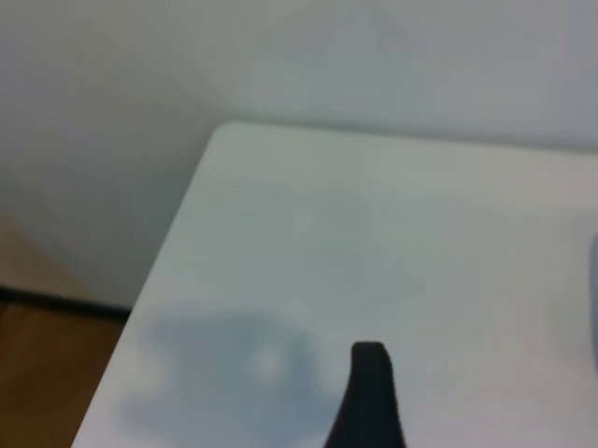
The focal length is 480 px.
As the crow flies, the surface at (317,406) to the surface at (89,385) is 37.3 in.
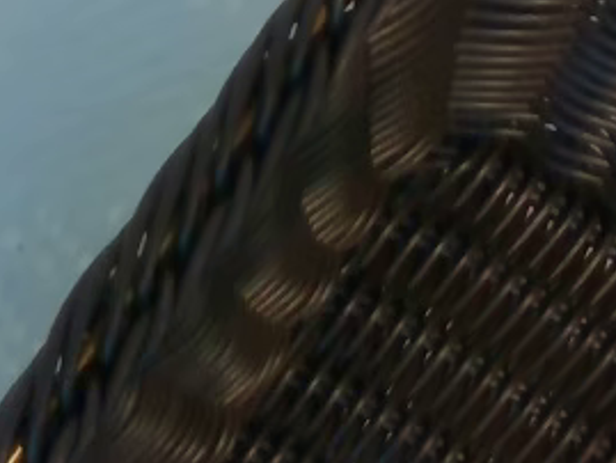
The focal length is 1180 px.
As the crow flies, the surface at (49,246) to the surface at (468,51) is 4.1 in.
